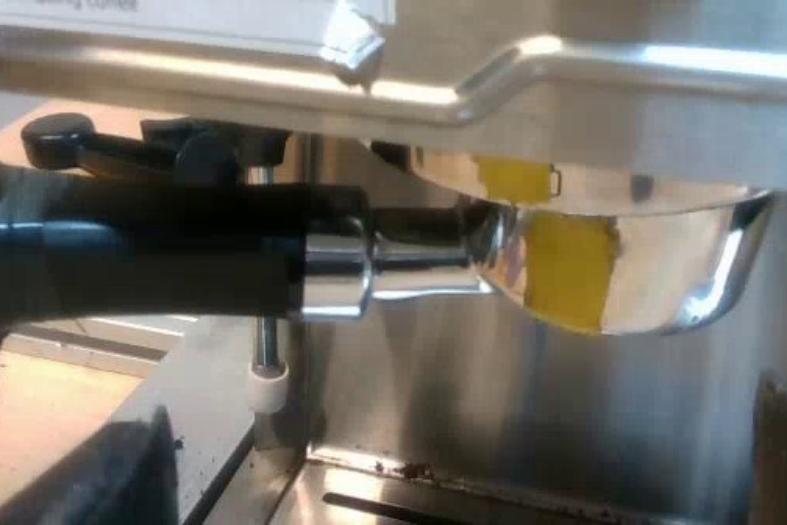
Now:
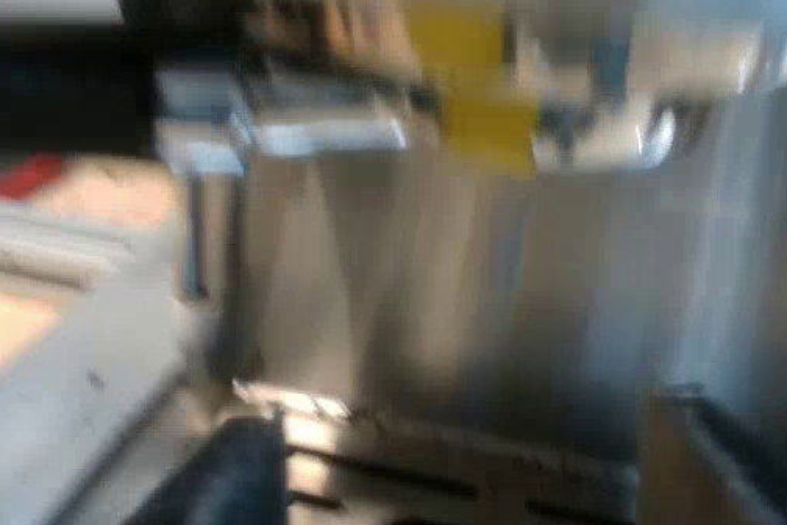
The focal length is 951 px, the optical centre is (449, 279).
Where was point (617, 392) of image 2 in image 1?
[653, 449]
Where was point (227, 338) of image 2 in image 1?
[298, 405]
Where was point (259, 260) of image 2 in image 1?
[329, 336]
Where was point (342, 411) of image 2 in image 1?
[398, 469]
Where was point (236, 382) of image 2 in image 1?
[305, 444]
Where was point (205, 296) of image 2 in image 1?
[280, 369]
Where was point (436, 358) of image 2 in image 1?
[488, 421]
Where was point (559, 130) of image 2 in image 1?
moved
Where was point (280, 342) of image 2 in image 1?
[345, 408]
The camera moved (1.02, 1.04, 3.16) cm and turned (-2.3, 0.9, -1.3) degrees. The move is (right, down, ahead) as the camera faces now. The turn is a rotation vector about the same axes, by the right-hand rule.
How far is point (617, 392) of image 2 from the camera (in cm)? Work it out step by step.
Same point in image 1: (653, 449)
Lens distortion: small
Without the rotation = (653, 449) rotated by (2.3, -0.9, 1.3) degrees = (633, 414)
Parallax in y = 414 - 392 = 22 px
Pixels from centre = 414 - 279 = 135 px
Depth = (focal length * move down - pixels from centre * move ahead) / parallax = (951 * 1.04 - 135 * 3.16) / 22 = (989.04 - 426.6) / 22 = 562.44 / 22 = 25.6 cm
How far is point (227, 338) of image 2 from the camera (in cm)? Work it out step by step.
Same point in image 1: (298, 405)
Lens distortion: small
Without the rotation = (298, 405) rotated by (2.3, -0.9, 1.3) degrees = (281, 363)
Parallax in x = 281 - 227 = 54 px
Pixels from centre = 281 - 449 = -168 px
Depth = (focal length * move right - pixels from centre * move ahead) / parallax = (951 * 1.02 - (-168) * 3.16) / 54 = (970.02 - (-530.88)) / 54 = 1500.9 / 54 = 27.8 cm
